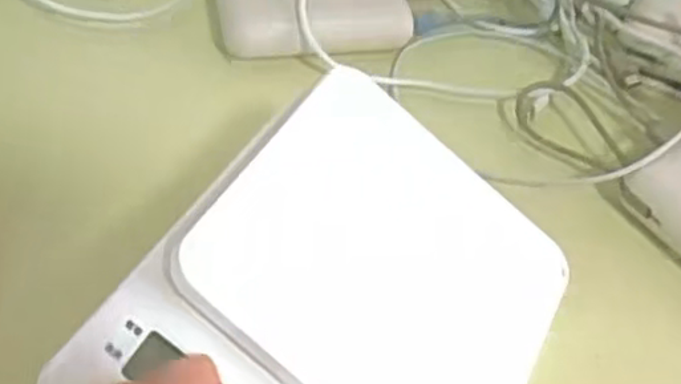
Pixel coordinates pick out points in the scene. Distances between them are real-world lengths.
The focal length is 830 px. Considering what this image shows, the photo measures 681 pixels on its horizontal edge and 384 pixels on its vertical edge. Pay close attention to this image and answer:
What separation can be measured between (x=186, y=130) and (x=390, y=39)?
0.420ft

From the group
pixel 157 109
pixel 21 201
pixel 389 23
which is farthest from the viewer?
pixel 389 23

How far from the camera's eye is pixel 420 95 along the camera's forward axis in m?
0.447

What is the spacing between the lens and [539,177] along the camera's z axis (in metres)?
0.428

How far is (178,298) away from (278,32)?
8.59 inches

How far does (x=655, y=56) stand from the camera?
0.468 m

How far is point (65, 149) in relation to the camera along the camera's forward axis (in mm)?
389

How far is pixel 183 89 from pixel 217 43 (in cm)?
3.9

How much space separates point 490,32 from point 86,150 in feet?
0.775

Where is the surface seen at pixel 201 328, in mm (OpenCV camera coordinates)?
(-44, 43, 259)

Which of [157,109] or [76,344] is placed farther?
[157,109]

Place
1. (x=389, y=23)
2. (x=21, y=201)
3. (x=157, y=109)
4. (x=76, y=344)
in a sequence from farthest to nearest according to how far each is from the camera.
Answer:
(x=389, y=23)
(x=157, y=109)
(x=21, y=201)
(x=76, y=344)

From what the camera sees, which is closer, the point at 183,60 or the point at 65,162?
the point at 65,162

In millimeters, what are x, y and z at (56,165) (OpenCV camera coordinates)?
(-133, -12, 382)

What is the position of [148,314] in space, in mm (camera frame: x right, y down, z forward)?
(-59, 38, 253)

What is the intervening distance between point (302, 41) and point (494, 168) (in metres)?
0.121

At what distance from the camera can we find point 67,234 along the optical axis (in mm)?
363

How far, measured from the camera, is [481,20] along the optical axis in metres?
0.489

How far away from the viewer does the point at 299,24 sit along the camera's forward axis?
1.447 feet

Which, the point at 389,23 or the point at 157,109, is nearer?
the point at 157,109

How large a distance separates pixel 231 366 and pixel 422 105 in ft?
0.737

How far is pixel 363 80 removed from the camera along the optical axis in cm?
32.6

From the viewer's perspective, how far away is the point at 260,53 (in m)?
0.443
